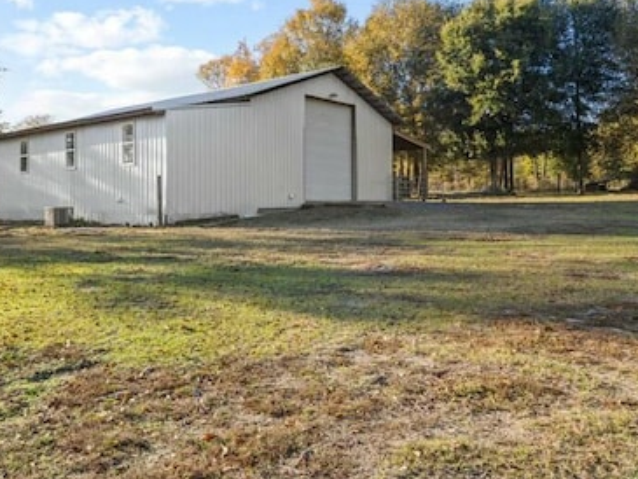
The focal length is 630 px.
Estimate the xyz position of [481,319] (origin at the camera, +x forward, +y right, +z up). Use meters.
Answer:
(5.28, 1.31, -0.64)

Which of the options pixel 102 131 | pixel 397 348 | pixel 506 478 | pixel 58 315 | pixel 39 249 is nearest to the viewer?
pixel 506 478

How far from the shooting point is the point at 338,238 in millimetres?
12271

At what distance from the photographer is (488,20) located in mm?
34099

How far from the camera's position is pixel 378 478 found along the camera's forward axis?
2.54 m

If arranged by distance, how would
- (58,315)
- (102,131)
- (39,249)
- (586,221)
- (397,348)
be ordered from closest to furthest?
(397,348) < (58,315) < (39,249) < (586,221) < (102,131)

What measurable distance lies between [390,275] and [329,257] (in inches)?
76.3

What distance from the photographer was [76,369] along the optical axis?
12.5ft

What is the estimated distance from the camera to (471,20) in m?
34.3

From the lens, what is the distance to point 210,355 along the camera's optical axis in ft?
13.6

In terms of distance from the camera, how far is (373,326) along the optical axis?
5.01 m

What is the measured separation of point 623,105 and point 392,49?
42.7 ft

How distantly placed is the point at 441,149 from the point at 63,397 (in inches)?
1406

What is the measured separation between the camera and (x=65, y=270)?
8014 millimetres

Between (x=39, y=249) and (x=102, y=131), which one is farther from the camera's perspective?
(x=102, y=131)

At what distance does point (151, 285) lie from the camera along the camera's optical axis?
6.83 m

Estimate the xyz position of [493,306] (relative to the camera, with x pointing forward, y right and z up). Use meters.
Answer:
(5.76, 1.53, -0.59)

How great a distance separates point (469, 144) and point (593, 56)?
7.89 meters

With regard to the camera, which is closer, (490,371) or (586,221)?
(490,371)

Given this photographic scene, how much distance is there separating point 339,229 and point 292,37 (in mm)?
29841

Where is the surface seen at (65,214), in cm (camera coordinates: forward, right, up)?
(1867, -784, 78)

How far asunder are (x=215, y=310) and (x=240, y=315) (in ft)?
1.02

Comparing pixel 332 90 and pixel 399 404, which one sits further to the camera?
pixel 332 90
